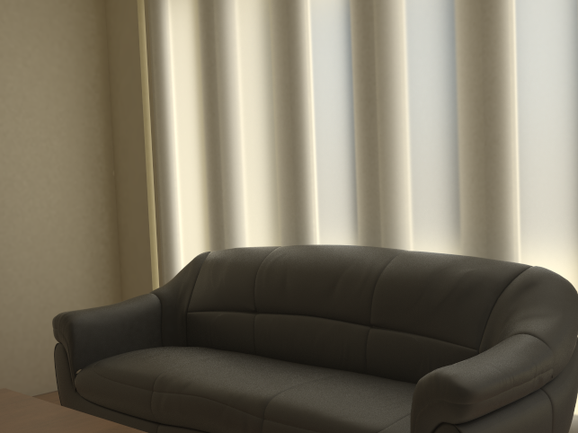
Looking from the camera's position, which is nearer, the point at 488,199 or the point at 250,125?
the point at 488,199

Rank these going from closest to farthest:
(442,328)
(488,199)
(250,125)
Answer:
(442,328) → (488,199) → (250,125)

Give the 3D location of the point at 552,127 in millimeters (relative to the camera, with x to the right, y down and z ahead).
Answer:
(1020, -346, 3093)

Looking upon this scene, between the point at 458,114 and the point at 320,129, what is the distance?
78 cm

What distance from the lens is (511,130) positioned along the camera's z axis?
321 centimetres

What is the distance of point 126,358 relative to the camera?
360 centimetres

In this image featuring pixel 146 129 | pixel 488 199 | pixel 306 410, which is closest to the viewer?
pixel 306 410

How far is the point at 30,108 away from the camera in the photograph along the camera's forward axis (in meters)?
4.79

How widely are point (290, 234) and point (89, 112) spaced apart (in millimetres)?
1770

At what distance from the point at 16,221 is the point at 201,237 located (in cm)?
112

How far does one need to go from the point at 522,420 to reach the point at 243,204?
223 centimetres

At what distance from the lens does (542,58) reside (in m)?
3.11

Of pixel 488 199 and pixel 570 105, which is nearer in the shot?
pixel 570 105

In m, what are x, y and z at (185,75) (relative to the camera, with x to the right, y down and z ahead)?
(-0.59, -0.81, 4.61)

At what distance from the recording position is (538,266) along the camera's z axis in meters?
2.98

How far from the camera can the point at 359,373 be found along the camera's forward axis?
128 inches

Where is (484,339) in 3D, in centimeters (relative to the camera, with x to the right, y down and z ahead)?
(71, 44, 287)

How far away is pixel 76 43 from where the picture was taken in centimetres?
502

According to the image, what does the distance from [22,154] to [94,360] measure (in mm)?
1578

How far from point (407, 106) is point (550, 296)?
1.14 meters

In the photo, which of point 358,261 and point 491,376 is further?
point 358,261

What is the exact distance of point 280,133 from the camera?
4.11m

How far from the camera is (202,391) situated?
3.05m
